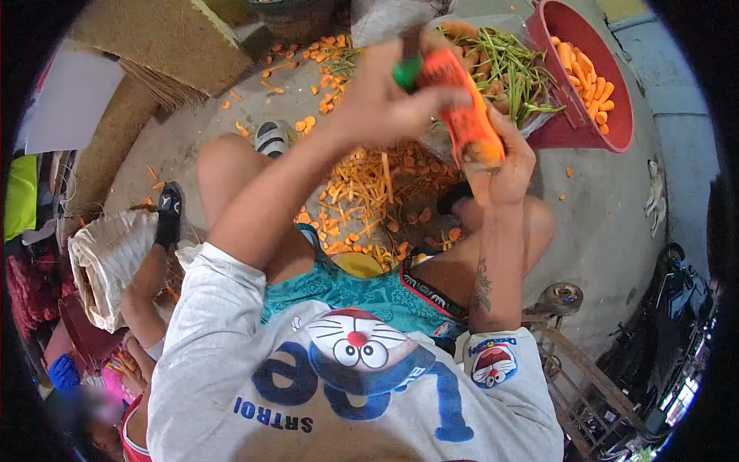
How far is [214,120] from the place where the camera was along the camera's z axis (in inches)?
28.19

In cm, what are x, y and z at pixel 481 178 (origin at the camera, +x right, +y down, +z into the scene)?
(13.2, -6.5, 24.5)

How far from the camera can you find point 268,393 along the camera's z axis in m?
0.16

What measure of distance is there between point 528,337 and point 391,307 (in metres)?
0.25

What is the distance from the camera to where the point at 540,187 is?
829mm

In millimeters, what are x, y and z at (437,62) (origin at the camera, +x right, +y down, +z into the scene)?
(59, -143, 152)

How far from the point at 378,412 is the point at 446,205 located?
737 millimetres

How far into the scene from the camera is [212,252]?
0.23 metres

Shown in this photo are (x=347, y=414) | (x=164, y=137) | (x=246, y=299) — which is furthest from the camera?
(x=164, y=137)

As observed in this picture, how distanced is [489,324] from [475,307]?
0.116 feet

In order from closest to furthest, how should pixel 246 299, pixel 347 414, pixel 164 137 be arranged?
pixel 347 414 → pixel 246 299 → pixel 164 137

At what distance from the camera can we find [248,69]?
0.66 m

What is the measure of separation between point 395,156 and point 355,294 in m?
0.51

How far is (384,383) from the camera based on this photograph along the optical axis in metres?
0.22

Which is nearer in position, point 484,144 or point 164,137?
point 484,144

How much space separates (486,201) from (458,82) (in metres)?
0.14

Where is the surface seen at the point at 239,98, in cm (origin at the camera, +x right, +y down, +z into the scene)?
(-48.6, -52.0, 70.0)

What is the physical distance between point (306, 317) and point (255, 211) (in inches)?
7.40

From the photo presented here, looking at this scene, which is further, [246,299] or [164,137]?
[164,137]

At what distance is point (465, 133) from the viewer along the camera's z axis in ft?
0.66

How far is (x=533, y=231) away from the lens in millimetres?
308

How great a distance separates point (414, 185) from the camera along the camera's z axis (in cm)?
79.5
